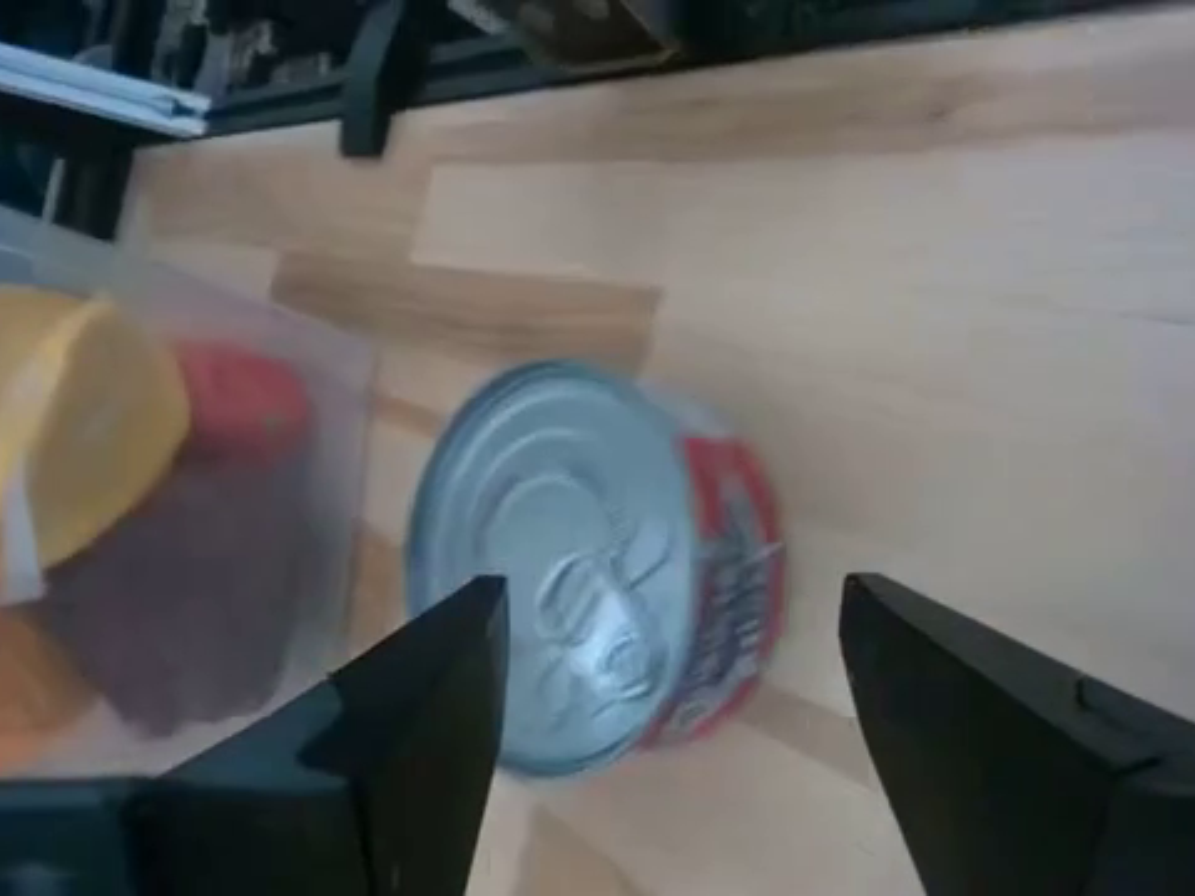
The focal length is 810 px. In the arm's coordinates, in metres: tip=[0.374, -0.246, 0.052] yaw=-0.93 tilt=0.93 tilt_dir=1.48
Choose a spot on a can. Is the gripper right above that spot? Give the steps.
Can: pixel (598, 571)
Going straight down, the gripper lands at: (896, 604)
Gap right in the image ≈ -0.047 m
Gap up in the image ≈ 0.007 m
Image right, in the arm's axes = (cos(yaw), sin(yaw)) = (cos(-0.93), sin(-0.93)) = (0.598, -0.802)
Image up, in the arm's axes = (-sin(yaw), cos(yaw)) = (0.802, 0.598)
Move = gap right * image right + gap up * image up = -0.047 * (0.598, -0.802) + 0.007 * (0.802, 0.598) = (-0.022, 0.042) m
Target = tip + move = (0.374, -0.246) + (-0.022, 0.042) = (0.352, -0.204) m
Distance to move = sqrt((-0.022)^2 + 0.042^2) = 0.047 m
Lined up (within 0.02 m)? 0.047 >= 0.02, so no
